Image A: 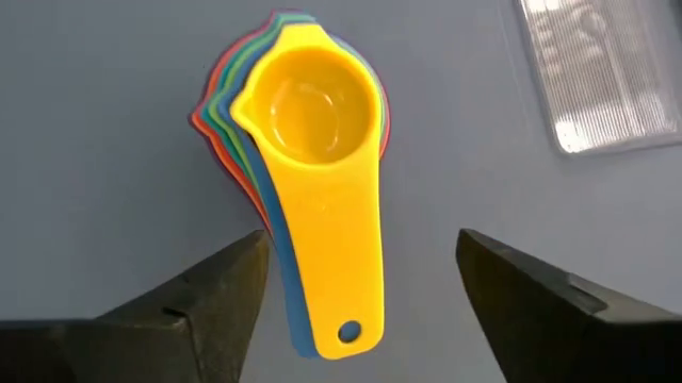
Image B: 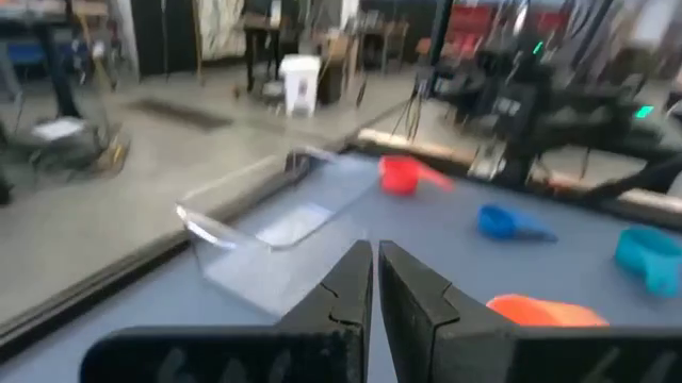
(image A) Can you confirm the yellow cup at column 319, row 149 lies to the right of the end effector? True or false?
false
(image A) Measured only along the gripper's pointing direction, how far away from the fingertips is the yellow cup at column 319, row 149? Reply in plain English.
Approx. 0.040 m.
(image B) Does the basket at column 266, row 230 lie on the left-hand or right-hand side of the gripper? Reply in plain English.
Left for the basket at column 266, row 230.
